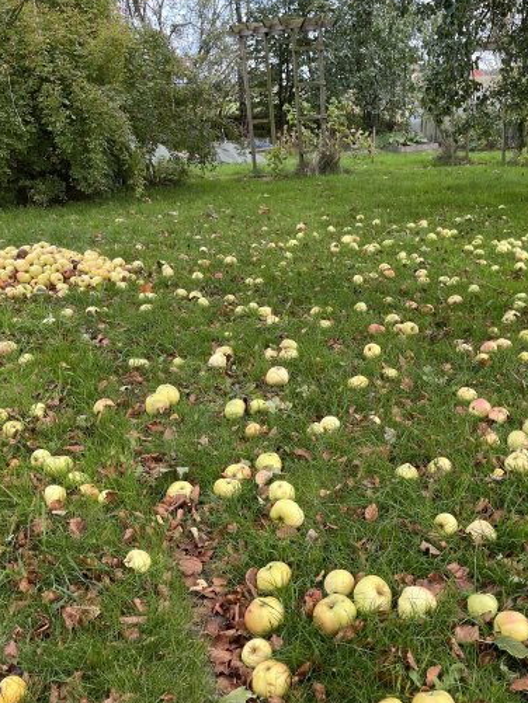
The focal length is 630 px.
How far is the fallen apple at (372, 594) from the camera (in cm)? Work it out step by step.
Edge pixels: (352, 594), (392, 594)
Physical span ≈ 13.1 cm
Span in the image = 392 - 352 = 40 px
Distance from the camera = focal length * physical span / span in the image = 630 * 13.1 / 40 = 206.3 cm
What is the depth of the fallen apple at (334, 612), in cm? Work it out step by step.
Edge pixels: (312, 615), (357, 615)
Physical span ≈ 14.4 cm
Span in the image = 357 - 312 = 45 px
Distance from the camera = focal length * physical span / span in the image = 630 * 14.4 / 45 = 201.6 cm
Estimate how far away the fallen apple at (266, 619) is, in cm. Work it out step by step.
Edge pixels: (243, 616), (284, 616)
Physical span ≈ 13.3 cm
Span in the image = 284 - 243 = 41 px
Distance from the camera = focal length * physical span / span in the image = 630 * 13.3 / 41 = 204.4 cm
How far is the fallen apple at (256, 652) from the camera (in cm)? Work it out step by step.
Edge pixels: (241, 661), (270, 643)
Physical span ≈ 10.6 cm
Span in the image = sqrt((270 - 241)^2 + (661 - 643)^2) = 34 px
Distance from the camera = focal length * physical span / span in the image = 630 * 10.6 / 34 = 196.4 cm
